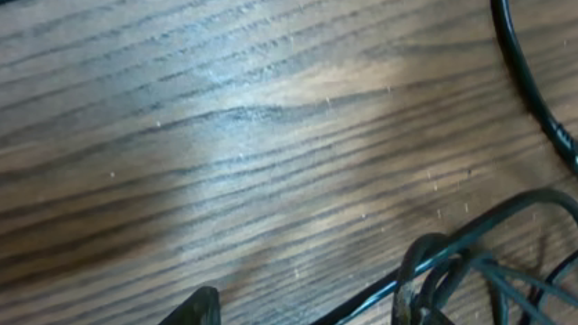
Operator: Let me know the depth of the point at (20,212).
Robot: It's about 125 mm away.
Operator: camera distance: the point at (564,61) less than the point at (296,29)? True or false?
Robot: false
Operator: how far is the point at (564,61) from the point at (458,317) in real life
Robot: Somewhere around 117 mm.
